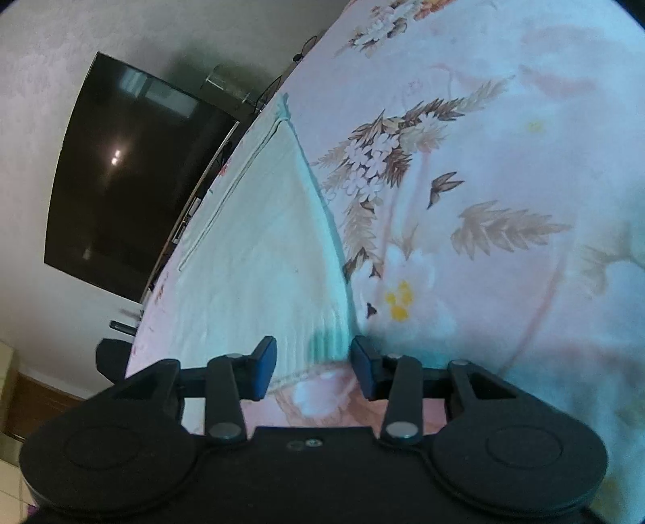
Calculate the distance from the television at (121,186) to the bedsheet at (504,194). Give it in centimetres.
138.1

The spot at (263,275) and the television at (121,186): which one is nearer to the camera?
spot at (263,275)

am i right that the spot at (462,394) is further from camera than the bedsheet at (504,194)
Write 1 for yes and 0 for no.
0

